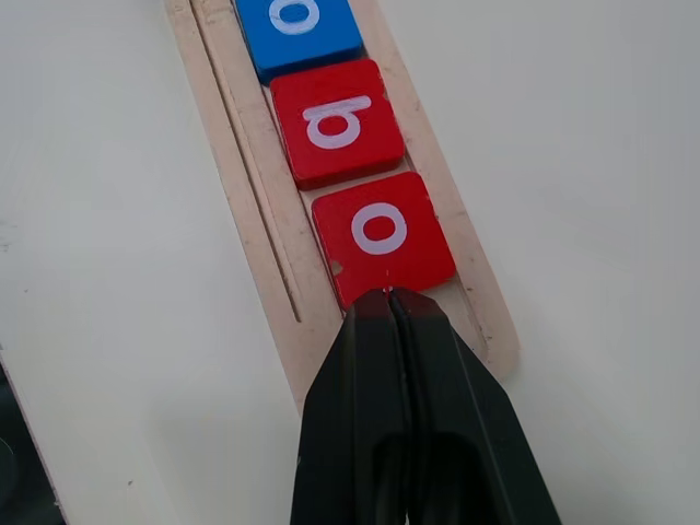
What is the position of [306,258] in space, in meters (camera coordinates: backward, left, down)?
(-0.119, 0.010, 0.000)

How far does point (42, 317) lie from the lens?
0.124 meters

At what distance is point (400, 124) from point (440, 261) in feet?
0.155

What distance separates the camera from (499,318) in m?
0.123

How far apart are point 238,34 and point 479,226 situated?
93mm

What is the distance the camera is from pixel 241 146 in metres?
0.125

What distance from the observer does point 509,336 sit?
0.402 ft

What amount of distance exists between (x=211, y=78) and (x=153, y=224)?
0.047 metres

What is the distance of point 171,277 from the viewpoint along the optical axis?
0.127m

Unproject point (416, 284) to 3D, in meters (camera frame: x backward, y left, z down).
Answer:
(-0.107, -0.018, 0.006)

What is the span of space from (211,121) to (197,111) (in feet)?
0.033

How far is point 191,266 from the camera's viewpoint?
0.417ft

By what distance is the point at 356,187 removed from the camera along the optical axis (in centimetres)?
11.8

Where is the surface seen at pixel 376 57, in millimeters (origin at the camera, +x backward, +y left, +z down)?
(-134, -10, -62)

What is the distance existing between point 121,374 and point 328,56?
109mm

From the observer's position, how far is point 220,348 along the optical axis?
12.4 cm

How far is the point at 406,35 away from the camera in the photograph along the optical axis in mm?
141

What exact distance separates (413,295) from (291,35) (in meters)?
0.084
